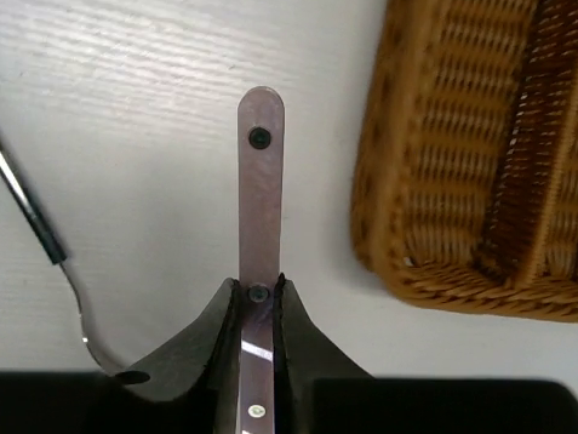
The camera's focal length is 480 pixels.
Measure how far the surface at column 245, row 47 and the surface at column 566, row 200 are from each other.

24.4 centimeters.

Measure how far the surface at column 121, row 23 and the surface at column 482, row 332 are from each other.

31.5 centimeters.

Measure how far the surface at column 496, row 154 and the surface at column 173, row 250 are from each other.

21.7 centimeters.

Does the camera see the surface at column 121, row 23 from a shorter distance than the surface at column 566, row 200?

Yes.

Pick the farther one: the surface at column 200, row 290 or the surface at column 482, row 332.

The surface at column 482, row 332.

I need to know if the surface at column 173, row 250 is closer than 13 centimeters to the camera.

No.

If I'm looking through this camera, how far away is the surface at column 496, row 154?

31.7 centimeters.

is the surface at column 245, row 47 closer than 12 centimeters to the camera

No.

